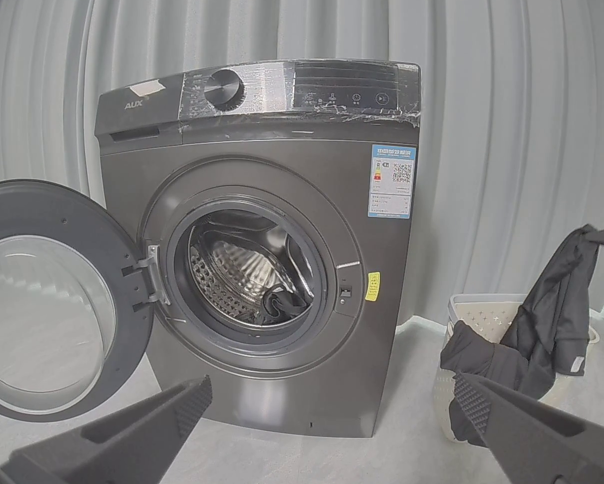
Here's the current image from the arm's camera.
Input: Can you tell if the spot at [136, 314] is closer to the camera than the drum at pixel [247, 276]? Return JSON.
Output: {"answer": true}
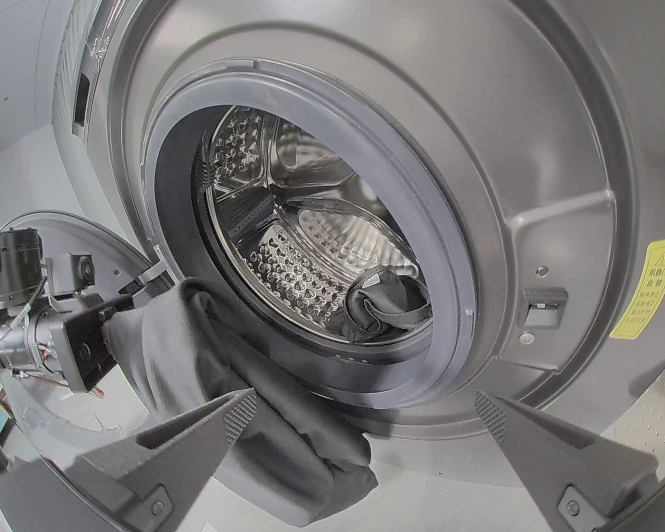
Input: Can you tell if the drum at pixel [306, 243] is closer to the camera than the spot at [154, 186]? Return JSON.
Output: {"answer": false}
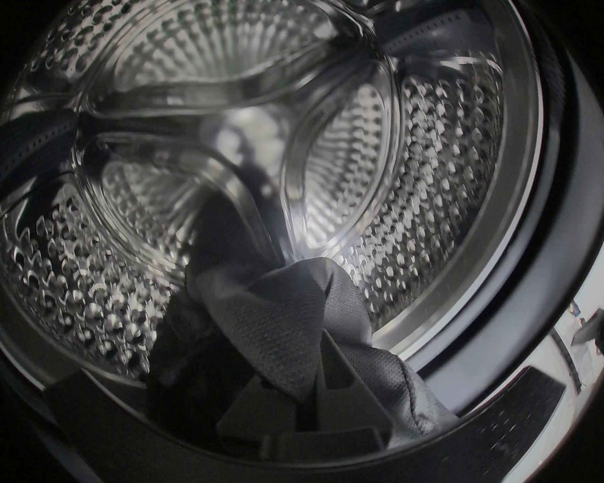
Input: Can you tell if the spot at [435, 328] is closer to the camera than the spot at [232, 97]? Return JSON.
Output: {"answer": true}
